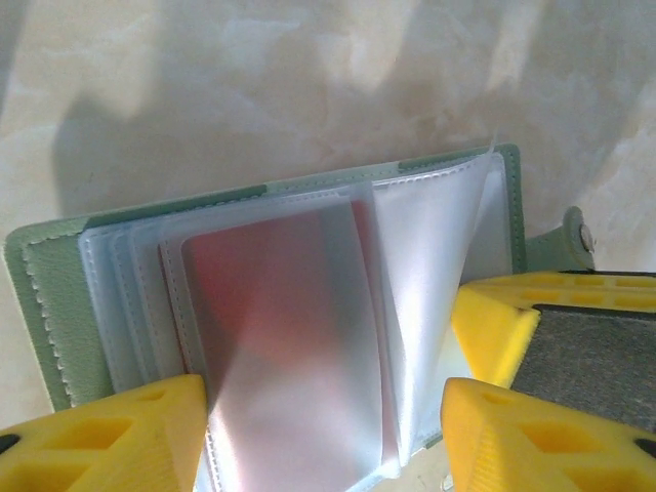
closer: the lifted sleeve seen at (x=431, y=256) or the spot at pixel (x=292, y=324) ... The spot at pixel (x=292, y=324).
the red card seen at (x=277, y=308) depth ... 9.9cm.
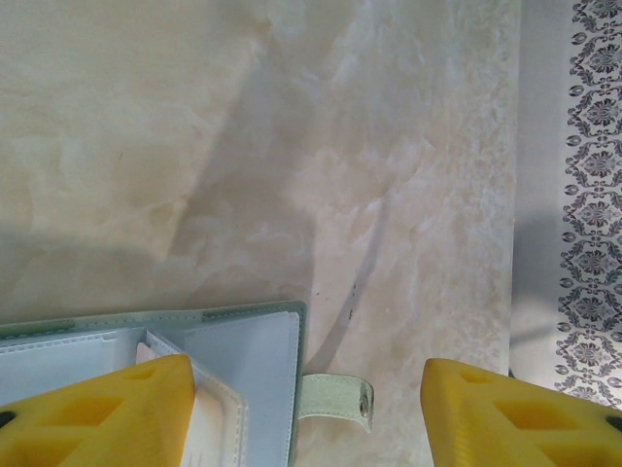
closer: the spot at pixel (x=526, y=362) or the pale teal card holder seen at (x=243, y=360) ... The pale teal card holder seen at (x=243, y=360).
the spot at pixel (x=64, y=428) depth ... 6.0cm.
